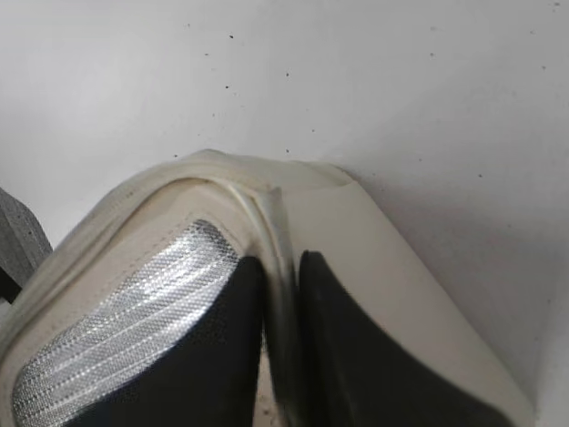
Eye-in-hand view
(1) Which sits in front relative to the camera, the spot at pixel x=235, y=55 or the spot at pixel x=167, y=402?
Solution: the spot at pixel x=167, y=402
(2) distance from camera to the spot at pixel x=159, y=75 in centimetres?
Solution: 27.8 cm
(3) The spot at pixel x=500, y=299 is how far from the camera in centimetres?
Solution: 21.4 cm
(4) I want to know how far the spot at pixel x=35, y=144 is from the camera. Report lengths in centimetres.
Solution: 33.3 cm
